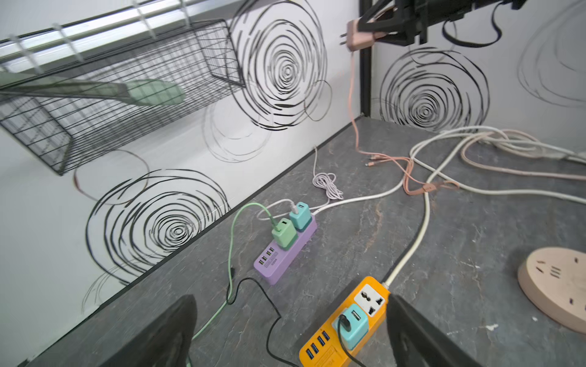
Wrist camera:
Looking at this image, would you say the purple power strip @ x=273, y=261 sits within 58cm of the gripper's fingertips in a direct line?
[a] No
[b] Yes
b

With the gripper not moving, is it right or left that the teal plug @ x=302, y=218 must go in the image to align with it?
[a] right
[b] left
b

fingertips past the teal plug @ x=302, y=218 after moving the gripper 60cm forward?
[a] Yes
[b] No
a

